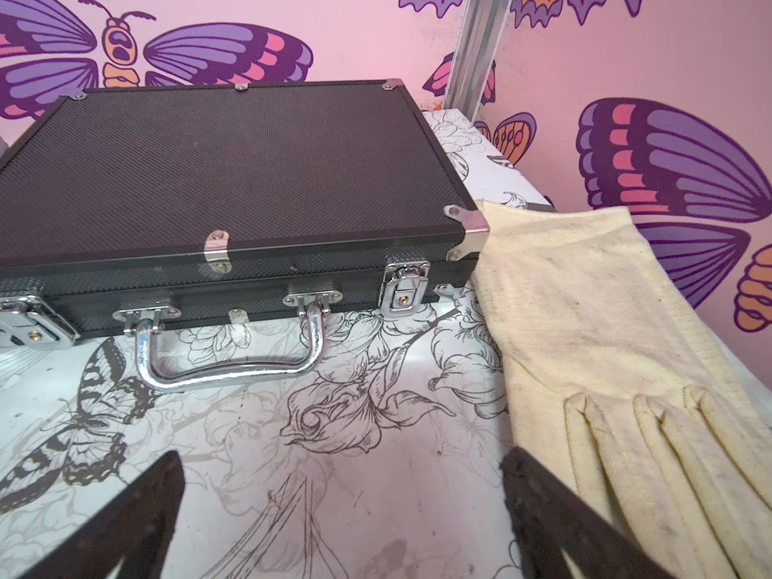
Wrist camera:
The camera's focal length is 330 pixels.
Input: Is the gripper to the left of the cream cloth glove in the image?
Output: Yes
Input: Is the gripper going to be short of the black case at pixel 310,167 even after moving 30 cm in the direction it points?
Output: No
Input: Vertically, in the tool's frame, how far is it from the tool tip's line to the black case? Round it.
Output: Moving 6 cm up aligns it.
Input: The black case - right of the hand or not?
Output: No
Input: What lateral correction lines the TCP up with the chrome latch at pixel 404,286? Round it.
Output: Maybe 3 cm to the right.
